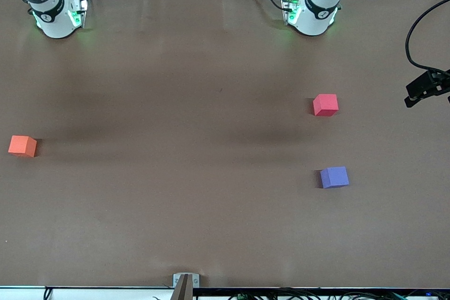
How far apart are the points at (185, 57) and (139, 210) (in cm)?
61.5
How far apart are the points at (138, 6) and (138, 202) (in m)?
0.832
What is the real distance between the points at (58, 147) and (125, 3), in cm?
68.5
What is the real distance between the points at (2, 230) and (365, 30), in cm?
156.7
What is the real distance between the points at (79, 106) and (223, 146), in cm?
56.7
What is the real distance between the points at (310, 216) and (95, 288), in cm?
72.5
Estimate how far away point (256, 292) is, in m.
0.957
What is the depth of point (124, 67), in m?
1.241
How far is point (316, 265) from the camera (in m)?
0.972
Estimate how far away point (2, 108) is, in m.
1.182
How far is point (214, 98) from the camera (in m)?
1.184
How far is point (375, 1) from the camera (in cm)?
133.6
